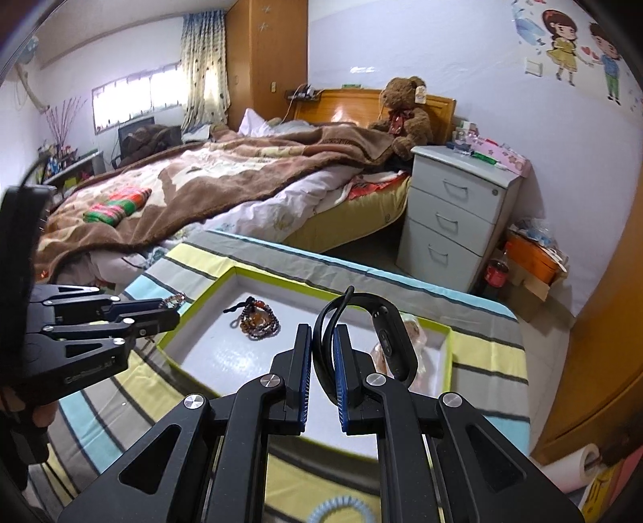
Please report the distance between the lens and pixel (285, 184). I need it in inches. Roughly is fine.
Somewhere near 29 inches.
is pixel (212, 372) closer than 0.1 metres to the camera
Nope.
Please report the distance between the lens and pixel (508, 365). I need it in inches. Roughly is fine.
Looks like 9 inches.
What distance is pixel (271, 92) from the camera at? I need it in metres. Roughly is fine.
About 1.70 metres.
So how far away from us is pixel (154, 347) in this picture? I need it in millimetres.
About 241 millimetres.
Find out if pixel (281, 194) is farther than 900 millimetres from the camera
Nope.
